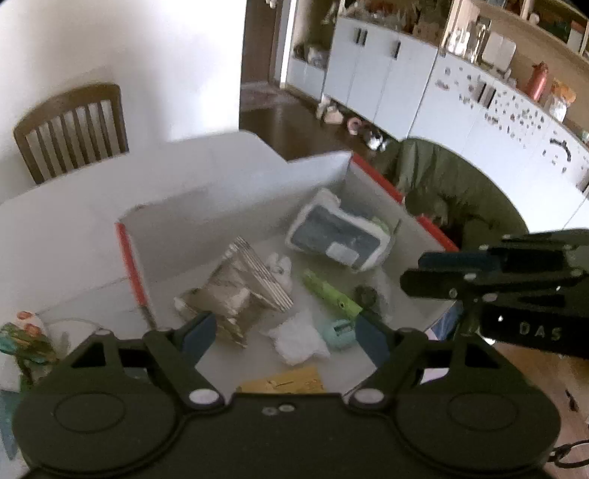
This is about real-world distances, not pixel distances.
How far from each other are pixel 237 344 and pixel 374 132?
2.120 metres

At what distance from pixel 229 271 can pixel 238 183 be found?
0.275 feet

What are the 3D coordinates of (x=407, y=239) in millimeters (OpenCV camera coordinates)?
(119, 0, 273)

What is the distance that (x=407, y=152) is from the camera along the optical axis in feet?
1.908

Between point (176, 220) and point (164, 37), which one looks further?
point (164, 37)

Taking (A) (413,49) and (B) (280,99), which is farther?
(B) (280,99)

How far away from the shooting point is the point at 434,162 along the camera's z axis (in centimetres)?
55.2

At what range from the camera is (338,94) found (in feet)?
6.946

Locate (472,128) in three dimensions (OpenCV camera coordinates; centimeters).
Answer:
(108.4, -67.6, 131.2)

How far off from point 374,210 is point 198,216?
0.191m

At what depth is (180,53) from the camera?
81.9cm

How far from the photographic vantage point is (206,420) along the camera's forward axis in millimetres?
48

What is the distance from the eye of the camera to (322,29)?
213.0cm

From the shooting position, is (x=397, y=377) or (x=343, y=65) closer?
(x=397, y=377)

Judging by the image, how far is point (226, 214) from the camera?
0.268m

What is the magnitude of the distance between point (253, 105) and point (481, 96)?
189.9cm

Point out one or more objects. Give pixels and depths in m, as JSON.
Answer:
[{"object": "corrugated white box", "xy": [234, 204], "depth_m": 0.266}]

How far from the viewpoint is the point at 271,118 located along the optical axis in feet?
7.100
